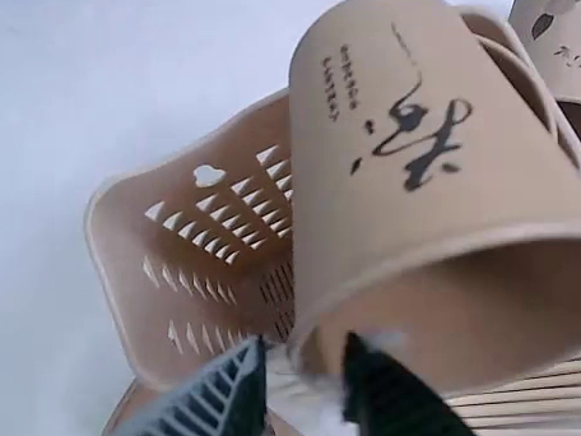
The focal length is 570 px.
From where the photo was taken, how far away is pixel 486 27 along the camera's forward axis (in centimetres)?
17.3

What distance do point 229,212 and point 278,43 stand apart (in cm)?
16.9

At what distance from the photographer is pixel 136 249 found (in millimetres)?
200

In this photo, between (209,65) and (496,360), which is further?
(209,65)

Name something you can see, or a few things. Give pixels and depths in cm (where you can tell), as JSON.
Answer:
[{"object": "tan paper cup", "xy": [440, 200]}, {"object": "basket", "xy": [185, 251], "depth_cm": 23.5}]

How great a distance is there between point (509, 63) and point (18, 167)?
0.326 m

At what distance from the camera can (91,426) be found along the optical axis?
334mm

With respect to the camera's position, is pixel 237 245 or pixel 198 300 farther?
pixel 237 245

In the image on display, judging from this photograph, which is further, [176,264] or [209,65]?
[209,65]

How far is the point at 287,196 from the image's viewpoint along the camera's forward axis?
0.812ft

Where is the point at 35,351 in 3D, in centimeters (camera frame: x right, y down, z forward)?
(-15.7, 8.2, 35.2)

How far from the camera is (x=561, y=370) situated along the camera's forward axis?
286mm

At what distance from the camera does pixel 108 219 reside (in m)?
0.188

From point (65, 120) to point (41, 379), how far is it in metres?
0.166

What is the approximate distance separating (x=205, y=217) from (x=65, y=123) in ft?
0.667

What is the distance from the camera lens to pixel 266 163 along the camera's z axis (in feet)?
0.717

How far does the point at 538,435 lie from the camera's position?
0.282 m

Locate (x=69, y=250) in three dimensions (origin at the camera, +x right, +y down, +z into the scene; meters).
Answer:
(-0.139, 0.021, 0.364)
